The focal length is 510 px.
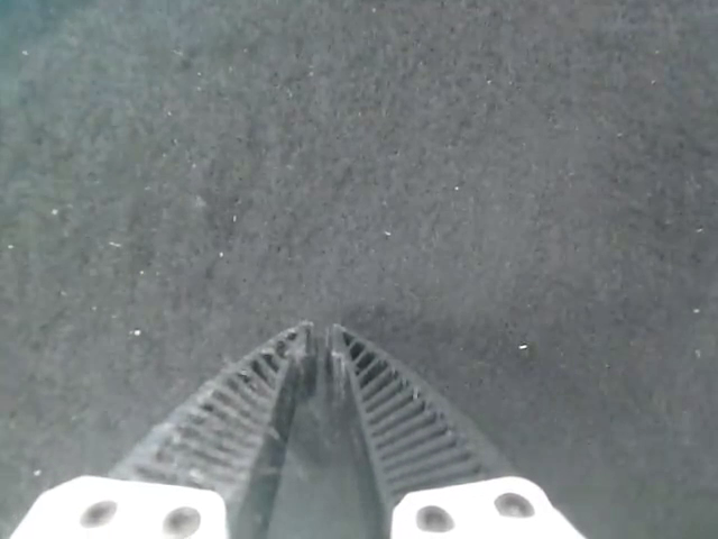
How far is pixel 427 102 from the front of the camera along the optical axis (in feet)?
0.48

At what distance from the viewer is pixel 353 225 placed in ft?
0.47

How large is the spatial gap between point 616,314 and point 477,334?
40mm

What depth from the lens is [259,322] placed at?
14.1cm

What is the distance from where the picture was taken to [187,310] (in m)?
0.14

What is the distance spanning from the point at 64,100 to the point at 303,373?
102 mm

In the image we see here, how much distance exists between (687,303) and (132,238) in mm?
157

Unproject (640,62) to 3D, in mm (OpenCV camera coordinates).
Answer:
(85, -59, 150)

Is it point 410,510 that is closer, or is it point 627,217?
point 410,510

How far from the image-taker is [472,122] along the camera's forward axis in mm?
147

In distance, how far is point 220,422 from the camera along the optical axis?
3.79 inches

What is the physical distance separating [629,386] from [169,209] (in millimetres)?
138

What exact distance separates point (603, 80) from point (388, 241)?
7.9cm

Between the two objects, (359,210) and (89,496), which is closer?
(89,496)

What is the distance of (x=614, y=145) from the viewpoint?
0.15 meters

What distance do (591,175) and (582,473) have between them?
8.4cm

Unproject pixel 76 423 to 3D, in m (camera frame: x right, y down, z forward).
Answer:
(-0.074, 0.043, 0.137)

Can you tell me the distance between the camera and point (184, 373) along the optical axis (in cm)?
13.9

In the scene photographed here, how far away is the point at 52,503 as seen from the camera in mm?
76

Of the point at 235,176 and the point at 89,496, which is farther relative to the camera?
the point at 235,176

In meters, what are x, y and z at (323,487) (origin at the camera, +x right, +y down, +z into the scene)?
(-0.008, 0.059, 0.135)
